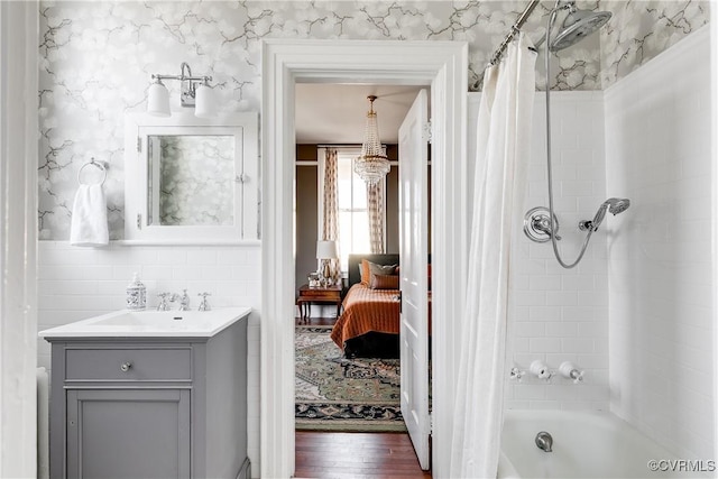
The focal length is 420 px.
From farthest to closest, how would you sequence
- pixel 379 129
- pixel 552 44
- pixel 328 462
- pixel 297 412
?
1. pixel 379 129
2. pixel 297 412
3. pixel 328 462
4. pixel 552 44

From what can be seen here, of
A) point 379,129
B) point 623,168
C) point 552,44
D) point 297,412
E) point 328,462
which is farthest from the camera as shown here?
point 379,129

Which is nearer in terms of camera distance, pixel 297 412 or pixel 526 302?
pixel 526 302

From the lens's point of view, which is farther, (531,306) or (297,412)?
(297,412)

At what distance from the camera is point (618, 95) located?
78.5 inches

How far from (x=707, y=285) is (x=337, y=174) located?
5591 mm

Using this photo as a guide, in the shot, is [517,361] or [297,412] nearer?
[517,361]

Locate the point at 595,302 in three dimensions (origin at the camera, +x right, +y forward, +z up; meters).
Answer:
(1.18, 2.09, -0.31)

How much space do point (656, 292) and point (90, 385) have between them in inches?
90.3

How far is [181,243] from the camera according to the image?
2.14 metres

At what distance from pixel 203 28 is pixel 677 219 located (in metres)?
2.29

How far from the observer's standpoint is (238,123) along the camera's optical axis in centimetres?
213

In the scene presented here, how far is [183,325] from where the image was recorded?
1.95 metres

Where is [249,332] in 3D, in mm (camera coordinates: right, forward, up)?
(-556, 2139, -474)

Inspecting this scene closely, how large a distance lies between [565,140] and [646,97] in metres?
0.38

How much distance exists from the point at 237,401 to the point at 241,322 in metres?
0.36

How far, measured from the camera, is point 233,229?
84.4 inches

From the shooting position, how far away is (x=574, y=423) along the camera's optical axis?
2.00 metres

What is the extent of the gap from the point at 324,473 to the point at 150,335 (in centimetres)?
129

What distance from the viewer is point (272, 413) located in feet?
6.78

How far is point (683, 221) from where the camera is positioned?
158 centimetres

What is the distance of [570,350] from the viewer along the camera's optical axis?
2.10 m

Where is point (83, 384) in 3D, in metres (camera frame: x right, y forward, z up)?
(-1.06, 1.62, -0.56)
